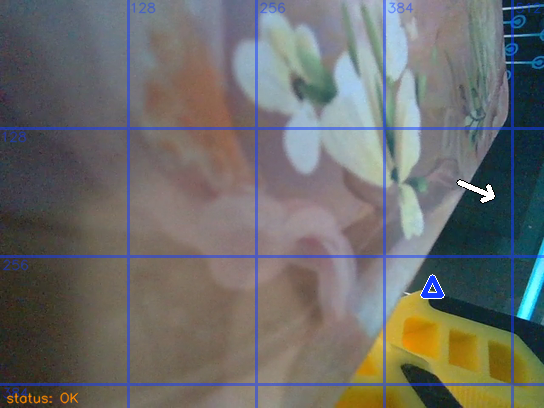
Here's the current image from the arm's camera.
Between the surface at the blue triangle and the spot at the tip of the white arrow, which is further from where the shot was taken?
The surface at the blue triangle.
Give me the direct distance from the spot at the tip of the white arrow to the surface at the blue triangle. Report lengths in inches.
8.3 inches.
